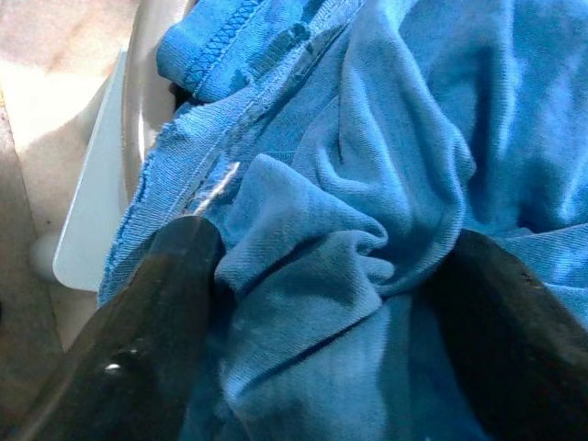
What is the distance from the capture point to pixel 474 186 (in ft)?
0.31

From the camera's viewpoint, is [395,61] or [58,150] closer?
[395,61]

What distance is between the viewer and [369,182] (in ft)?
0.29

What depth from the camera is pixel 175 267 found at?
7.3cm

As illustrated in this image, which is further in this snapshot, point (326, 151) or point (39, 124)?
point (39, 124)

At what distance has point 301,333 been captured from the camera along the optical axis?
3.08 inches

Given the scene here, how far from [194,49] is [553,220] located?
4.20 inches

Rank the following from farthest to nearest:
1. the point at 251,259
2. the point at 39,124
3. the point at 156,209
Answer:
the point at 39,124 > the point at 156,209 > the point at 251,259

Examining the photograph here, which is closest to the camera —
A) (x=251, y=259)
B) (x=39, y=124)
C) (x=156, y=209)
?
(x=251, y=259)

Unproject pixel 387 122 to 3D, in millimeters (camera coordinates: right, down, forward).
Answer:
(22, -23, 90)

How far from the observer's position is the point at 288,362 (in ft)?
0.25

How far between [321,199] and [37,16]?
2.283 ft

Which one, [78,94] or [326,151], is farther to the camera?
[78,94]

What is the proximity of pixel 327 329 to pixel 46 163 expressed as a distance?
640 mm

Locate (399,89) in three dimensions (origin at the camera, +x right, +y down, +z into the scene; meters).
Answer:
(0.025, -0.031, 0.088)

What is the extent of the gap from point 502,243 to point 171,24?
118mm

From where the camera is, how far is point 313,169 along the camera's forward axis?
9.1cm

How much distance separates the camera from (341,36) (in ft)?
0.35

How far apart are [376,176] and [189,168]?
5.3 centimetres

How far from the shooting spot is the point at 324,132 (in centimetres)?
9.6

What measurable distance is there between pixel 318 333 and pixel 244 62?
8.7 centimetres

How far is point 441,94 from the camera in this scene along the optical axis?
0.09 m

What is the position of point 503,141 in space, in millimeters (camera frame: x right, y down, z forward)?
(53, -19, 94)
